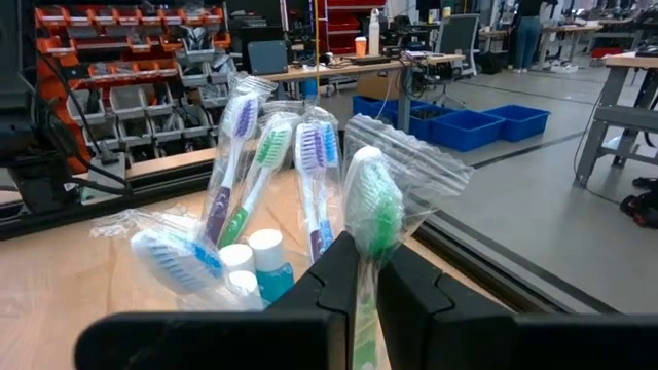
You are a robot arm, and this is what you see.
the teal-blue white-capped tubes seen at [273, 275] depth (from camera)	0.7 ft
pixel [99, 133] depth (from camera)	5.7 ft
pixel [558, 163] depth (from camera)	8.5 ft
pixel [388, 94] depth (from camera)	10.0 ft
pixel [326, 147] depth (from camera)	0.7 ft
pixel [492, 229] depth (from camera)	6.1 ft
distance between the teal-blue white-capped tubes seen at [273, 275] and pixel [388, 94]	9.9 ft
